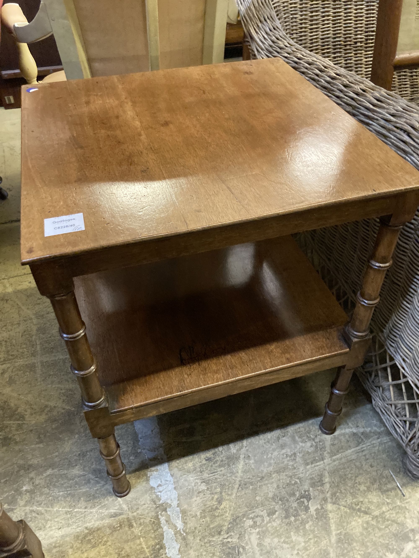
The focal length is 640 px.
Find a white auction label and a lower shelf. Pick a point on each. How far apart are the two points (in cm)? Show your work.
White auction label: pixel (64, 224), depth ≈ 83.3 cm
Lower shelf: pixel (209, 326), depth ≈ 110.9 cm
Difference in the image plane ≈ 24.2 cm
Depth difference = 110.9 - 83.3 = 27.6 cm
Straight-line distance = √(difference in the image plane² + depth difference²) = √(24.2² + 27.6²) = 36.7 cm
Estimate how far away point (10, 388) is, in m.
1.329
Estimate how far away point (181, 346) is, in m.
1.075
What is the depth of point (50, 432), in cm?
124.6
